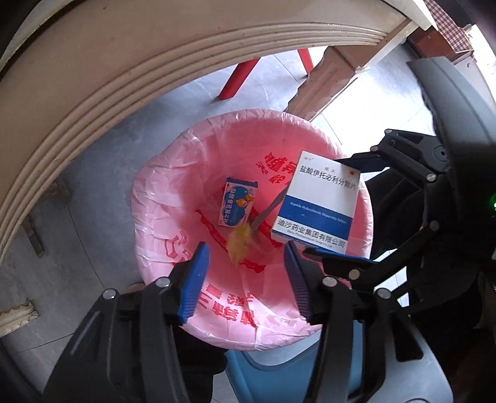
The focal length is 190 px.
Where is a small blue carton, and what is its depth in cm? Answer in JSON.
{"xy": [237, 205], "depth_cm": 37.9}
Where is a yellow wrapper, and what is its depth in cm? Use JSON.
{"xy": [239, 245], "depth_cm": 40.9}
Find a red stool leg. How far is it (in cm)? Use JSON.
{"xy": [237, 77], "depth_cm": 39.6}
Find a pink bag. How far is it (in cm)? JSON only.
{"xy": [161, 198], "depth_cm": 17.0}
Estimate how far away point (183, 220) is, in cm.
26.1
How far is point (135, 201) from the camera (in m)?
0.15
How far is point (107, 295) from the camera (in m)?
0.07
